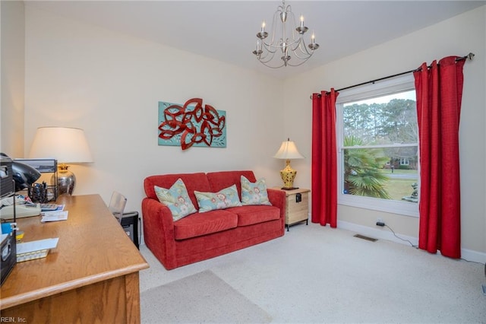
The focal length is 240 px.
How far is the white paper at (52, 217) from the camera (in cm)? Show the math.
Edges: (41, 217), (68, 215)
Real size ≈ 15.4 cm
Apparent size = sqrt((68 - 41)^2 + (217 - 215)^2) = 27 px
Depth = focal length * real size / apparent size = 240 * 15.4 / 27 = 136.9 cm
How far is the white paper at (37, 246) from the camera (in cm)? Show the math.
Edges: (16, 249), (58, 242)
Real size ≈ 15.0 cm
Apparent size = sqrt((58 - 16)^2 + (249 - 242)^2) = 43 px
Depth = focal length * real size / apparent size = 240 * 15.0 / 43 = 83.7 cm
